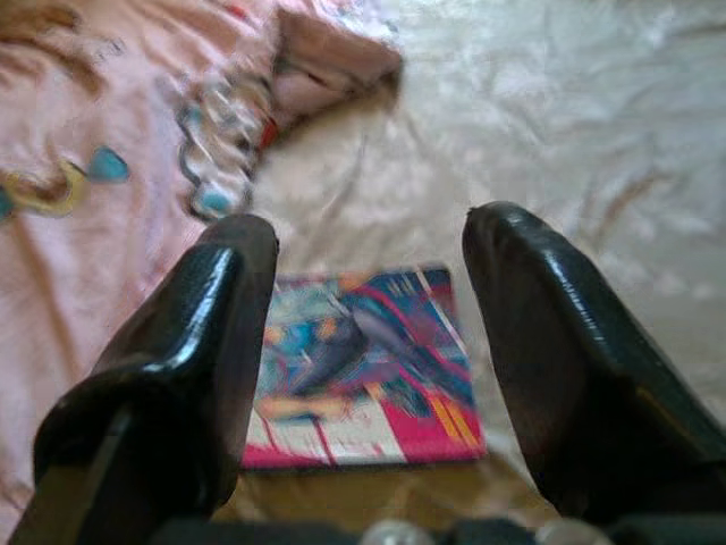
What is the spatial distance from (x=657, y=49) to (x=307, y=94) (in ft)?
1.76

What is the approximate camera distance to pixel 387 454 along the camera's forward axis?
0.937ft

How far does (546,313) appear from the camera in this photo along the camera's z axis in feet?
0.22

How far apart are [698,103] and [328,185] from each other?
48.7 centimetres

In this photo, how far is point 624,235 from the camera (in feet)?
1.36

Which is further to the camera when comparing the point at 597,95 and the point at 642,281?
the point at 597,95

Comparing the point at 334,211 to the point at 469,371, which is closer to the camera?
the point at 469,371

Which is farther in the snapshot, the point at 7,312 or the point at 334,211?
the point at 334,211

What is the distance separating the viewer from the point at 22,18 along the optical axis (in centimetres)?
76.2

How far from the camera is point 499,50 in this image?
0.68 metres

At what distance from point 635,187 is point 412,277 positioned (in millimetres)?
274

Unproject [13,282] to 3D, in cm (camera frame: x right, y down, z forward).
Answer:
(-27.3, 1.0, 35.5)

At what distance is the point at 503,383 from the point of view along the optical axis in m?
0.09

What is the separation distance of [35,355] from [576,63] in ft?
2.40

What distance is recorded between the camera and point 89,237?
379 millimetres

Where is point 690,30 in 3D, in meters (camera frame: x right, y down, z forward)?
(0.518, -0.374, 0.699)

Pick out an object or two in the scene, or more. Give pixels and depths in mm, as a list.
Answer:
- book (363, 370): 322 mm

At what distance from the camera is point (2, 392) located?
0.993 feet
